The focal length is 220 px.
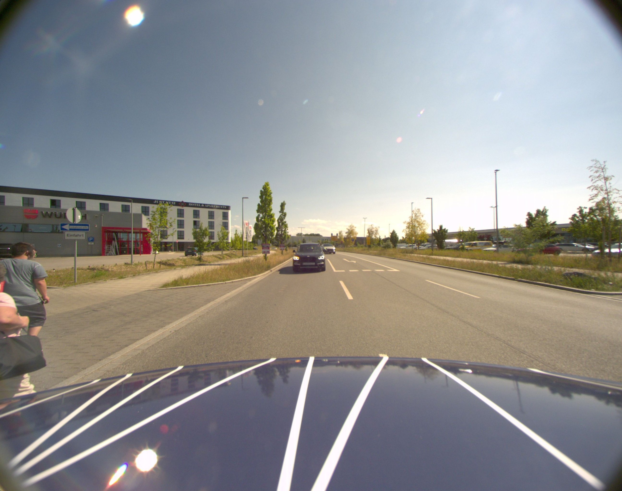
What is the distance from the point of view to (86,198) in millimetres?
53103

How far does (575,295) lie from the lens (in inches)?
273

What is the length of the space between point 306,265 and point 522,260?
1549cm

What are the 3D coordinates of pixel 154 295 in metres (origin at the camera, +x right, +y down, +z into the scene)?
(-5.26, 1.60, 7.27)

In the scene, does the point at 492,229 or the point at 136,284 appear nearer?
the point at 136,284

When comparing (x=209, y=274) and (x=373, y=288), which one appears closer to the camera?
(x=373, y=288)

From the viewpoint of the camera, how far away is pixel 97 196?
5413 centimetres

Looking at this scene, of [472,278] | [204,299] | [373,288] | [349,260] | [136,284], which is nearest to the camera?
[204,299]

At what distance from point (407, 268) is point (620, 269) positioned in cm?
948

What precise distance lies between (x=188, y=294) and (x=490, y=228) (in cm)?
8501

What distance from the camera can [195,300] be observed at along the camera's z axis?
22.2ft

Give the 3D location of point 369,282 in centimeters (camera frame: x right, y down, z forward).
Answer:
(238, 145, 912)

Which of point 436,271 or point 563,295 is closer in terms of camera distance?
point 563,295

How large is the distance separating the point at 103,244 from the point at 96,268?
2135 centimetres

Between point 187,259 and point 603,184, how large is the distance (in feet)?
123

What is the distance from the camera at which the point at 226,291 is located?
8039 millimetres

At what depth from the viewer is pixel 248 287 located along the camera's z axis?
8.66 m

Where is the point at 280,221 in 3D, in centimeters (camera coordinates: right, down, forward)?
(-426, -351, 2919)

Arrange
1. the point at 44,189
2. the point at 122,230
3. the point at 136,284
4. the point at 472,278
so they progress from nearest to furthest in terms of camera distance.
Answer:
the point at 136,284, the point at 472,278, the point at 122,230, the point at 44,189

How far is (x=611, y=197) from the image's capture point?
12.3 m

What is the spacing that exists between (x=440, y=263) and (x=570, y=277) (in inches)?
304

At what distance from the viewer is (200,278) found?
9.78 metres

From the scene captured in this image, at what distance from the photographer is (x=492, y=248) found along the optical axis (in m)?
30.5
